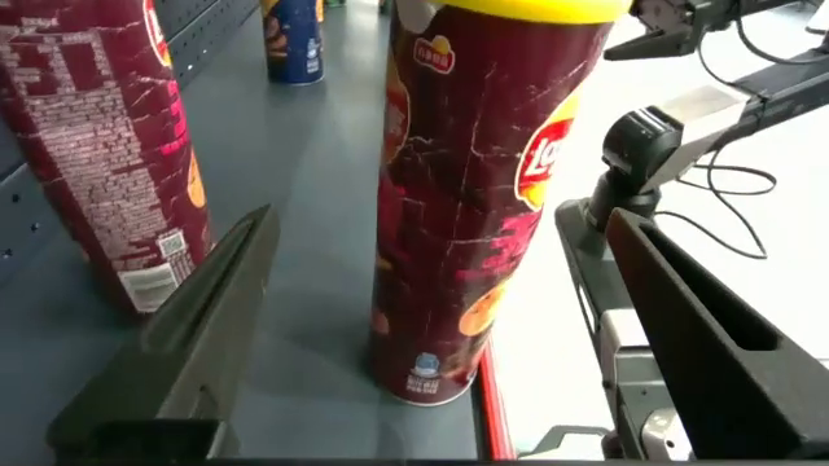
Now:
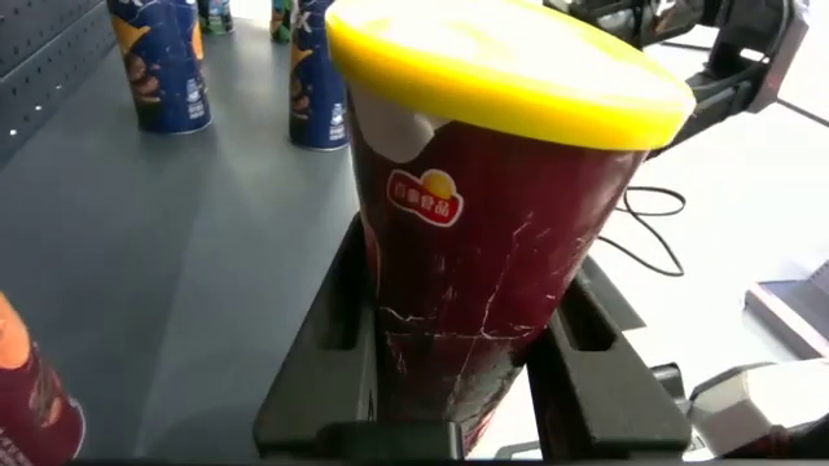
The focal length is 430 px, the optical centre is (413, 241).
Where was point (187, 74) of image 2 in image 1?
[309, 34]
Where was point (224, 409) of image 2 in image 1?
[319, 280]
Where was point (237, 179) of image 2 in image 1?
[341, 123]
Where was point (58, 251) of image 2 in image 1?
[209, 163]
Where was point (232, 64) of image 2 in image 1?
[344, 32]
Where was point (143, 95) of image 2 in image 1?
[274, 50]
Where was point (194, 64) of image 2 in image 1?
[315, 25]
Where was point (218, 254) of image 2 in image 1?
[322, 176]
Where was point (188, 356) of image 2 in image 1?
[295, 243]
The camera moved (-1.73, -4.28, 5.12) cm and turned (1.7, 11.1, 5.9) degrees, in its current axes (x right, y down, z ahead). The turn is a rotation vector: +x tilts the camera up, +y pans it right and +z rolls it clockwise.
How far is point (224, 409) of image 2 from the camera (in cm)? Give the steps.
Match in image 1: (319, 280)
Lens distortion: small
Without the rotation = (319, 280) rotated by (-1.7, -11.1, -5.9) degrees = (232, 310)
Disparity in y = 310 − 409 = -99 px
Pixels from centre = 310 − 241 = 69 px
Depth = (focal length × move down − pixels from centre × move ahead) / disparity = (430 × (-4.28) − 69 × 5.12) / (-99) = (-1840.4 − 353.28) / (-99) = -2193.68 / (-99) = 22.2 cm
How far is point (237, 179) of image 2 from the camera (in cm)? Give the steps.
Match in image 1: (341, 123)
Lens distortion: small
Without the rotation = (341, 123) rotated by (-1.7, -11.1, -5.9) degrees = (240, 143)
Disparity in y = 143 − 179 = -36 px
Pixels from centre = 143 − 241 = -98 px
Depth = (focal length × move down − pixels from centre × move ahead) / disparity = (430 × (-4.28) − (-98) × 5.12) / (-36) = (-1840.4 − (-501.76)) / (-36) = -1338.64 / (-36) = 37.2 cm
